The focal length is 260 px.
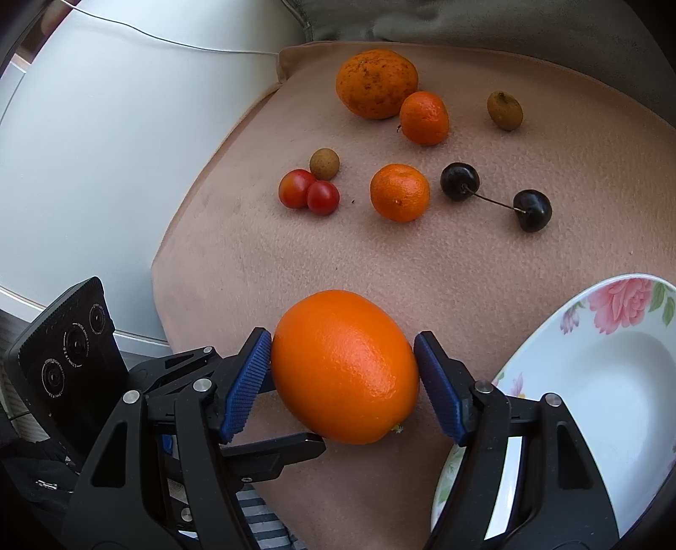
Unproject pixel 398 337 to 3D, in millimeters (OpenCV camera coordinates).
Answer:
(24, 29, 103)

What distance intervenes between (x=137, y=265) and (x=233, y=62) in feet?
1.140

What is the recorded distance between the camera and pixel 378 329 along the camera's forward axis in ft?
0.329

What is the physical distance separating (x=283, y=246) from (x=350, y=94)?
5.48 inches

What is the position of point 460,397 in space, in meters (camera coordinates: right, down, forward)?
(0.037, 0.041, 0.067)

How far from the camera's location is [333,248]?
18.1cm

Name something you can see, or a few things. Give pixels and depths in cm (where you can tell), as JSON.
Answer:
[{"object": "pink blanket", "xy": [422, 262], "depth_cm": 14.9}, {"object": "white floral plate", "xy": [590, 380]}, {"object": "large smooth orange", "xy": [344, 366], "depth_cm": 8.9}]

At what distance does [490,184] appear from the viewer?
0.139m

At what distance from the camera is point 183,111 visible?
0.266 m

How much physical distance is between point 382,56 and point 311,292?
0.653ft

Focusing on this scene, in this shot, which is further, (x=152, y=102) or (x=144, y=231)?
(x=144, y=231)

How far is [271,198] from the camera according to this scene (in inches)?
9.22

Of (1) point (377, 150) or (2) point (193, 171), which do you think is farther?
(2) point (193, 171)

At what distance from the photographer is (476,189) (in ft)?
0.449

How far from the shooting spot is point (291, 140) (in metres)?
0.256

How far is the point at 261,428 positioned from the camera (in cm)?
15.5

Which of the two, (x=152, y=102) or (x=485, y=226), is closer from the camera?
(x=485, y=226)

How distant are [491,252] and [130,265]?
0.465 meters
